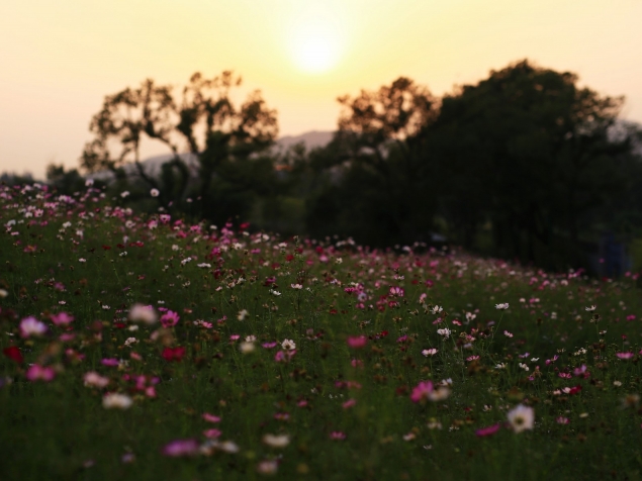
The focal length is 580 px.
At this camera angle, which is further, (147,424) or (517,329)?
(517,329)

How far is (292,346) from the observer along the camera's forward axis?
439 cm

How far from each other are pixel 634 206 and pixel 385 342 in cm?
7262

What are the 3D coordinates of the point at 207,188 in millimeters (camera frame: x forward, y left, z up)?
(31597, 6208, 2853)

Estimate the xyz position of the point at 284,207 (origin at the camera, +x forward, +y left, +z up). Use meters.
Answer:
(54.58, 3.44, 3.09)

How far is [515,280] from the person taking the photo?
11.3m

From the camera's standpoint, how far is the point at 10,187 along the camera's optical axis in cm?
970

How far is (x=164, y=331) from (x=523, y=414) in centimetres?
189

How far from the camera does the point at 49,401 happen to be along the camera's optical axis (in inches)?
114

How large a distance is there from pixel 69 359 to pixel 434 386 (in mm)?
2769

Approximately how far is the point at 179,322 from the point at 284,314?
1.33m

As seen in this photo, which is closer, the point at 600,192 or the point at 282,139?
the point at 600,192

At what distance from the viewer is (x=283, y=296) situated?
6062 millimetres

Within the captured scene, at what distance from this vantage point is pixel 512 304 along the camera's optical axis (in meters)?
9.39

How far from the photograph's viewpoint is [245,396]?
13.1 ft

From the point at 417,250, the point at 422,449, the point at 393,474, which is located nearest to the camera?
the point at 393,474

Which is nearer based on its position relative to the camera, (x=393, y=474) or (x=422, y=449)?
(x=393, y=474)

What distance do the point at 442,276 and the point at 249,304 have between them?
5470 millimetres

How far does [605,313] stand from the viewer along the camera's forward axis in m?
9.86

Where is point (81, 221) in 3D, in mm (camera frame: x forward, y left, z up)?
(8376, 3518, 275)

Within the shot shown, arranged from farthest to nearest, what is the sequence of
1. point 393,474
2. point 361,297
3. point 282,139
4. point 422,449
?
point 282,139 → point 361,297 → point 422,449 → point 393,474

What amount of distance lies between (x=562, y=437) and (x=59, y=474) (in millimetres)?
3153

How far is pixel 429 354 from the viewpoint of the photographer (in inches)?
203
